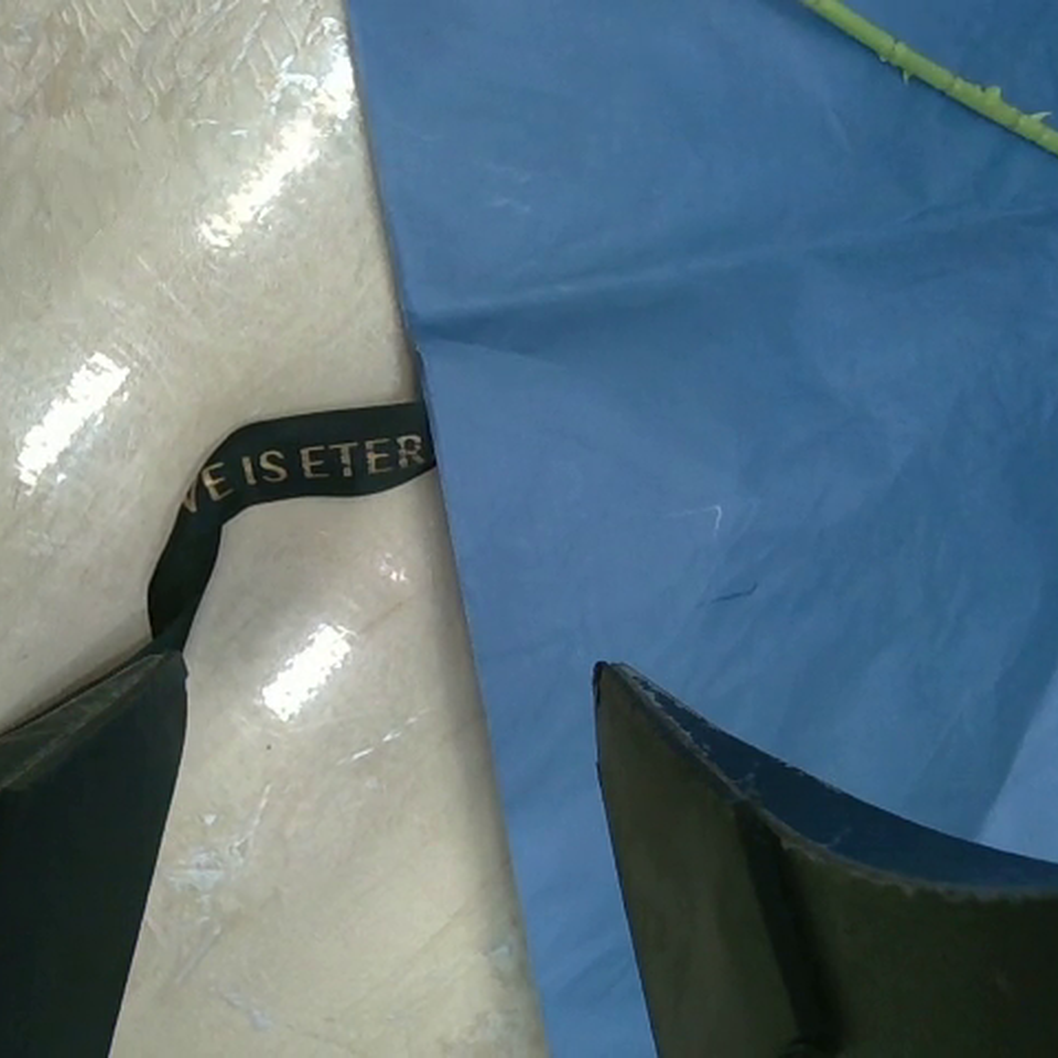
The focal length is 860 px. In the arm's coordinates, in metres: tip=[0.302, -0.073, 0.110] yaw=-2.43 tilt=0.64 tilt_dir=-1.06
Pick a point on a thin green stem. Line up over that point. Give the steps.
Thin green stem: pixel (986, 100)
Going straight down, the gripper lands at: (350, 550)
Offset right in the image ≈ 0.184 m
Offset up in the image ≈ 0.128 m
Image right, in the arm's axes = (cos(yaw), sin(yaw)) = (cos(-2.43), sin(-2.43)) = (-0.757, -0.653)
Image up, in the arm's axes = (-sin(yaw), cos(yaw)) = (0.653, -0.757)
Move = offset right × image right + offset up × image up = 0.184 × (-0.757, -0.653) + 0.128 × (0.653, -0.757) = (-0.056, -0.217) m
Target = tip + move = (0.302, -0.073) + (-0.056, -0.217) = (0.246, -0.290) m
Length of the move = √((-0.056)² + (-0.217)²) = 0.224 m
Lined up before the move (within 0.02 m)? 0.224 ≥ 0.02, so no
